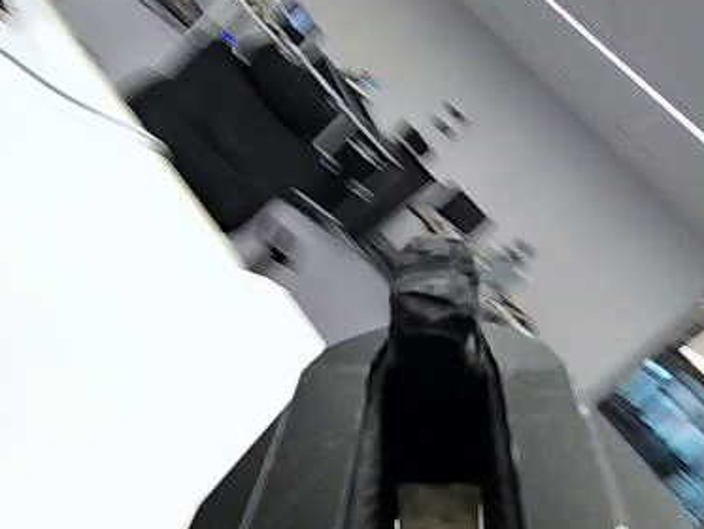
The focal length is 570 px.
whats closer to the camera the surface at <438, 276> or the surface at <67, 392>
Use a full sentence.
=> Of the surface at <438, 276> and the surface at <67, 392>, nearest the camera position is the surface at <438, 276>.
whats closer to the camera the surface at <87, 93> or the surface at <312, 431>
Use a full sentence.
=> Of the surface at <87, 93> and the surface at <312, 431>, nearest the camera position is the surface at <312, 431>.
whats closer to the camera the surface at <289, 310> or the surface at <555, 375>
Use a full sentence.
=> Of the surface at <289, 310> and the surface at <555, 375>, nearest the camera position is the surface at <555, 375>.
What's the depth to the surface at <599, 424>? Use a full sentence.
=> From the viewpoint of this photo, the surface at <599, 424> is 2.7in away.
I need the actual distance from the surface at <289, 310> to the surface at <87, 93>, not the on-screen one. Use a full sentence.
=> The surface at <289, 310> and the surface at <87, 93> sit about 14.3in from each other.
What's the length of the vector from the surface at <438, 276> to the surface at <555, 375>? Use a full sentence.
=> Taking depth into account, the surface at <438, 276> and the surface at <555, 375> are 0.8in apart.
